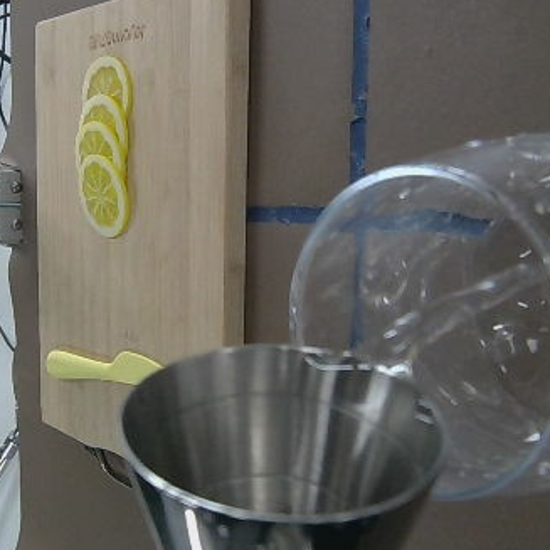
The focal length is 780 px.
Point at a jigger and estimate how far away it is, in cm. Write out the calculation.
Location: (300, 545)
Opposite edges: (140, 503), (423, 503)
Size in the image = 423 - 140 = 283 px
Actual size ≈ 5.6 cm
Distance = focal length · actual size / size in the image = 780 · 5.6 / 283 = 15.4 cm
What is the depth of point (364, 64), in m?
0.397
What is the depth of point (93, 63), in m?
0.561
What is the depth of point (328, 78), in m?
0.416
